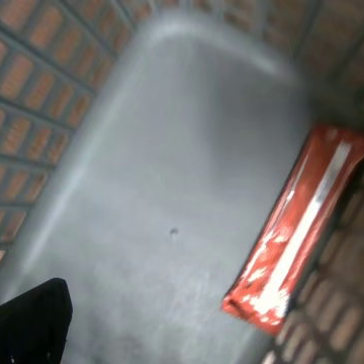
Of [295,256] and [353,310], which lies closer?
[353,310]

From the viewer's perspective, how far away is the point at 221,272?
0.278 metres

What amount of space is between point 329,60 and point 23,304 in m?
0.255

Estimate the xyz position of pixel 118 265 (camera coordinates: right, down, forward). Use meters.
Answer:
(-0.054, 0.073, 0.295)

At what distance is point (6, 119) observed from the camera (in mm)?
240

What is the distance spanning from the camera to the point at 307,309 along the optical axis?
0.238 meters

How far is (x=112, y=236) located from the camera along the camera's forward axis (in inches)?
11.68

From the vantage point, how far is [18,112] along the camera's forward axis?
0.245m

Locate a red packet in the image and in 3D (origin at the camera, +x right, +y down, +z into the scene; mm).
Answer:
[305,227], at (100, 37, 254)

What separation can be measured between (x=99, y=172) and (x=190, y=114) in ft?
0.311

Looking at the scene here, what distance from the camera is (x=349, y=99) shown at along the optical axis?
262mm

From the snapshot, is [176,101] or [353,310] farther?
[176,101]

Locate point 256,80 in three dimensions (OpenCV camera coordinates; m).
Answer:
(0.065, -0.088, 0.280)

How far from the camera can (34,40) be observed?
225 millimetres

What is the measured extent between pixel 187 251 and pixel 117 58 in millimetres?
181

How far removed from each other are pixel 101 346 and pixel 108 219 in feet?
0.364

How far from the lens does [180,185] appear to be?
287 millimetres
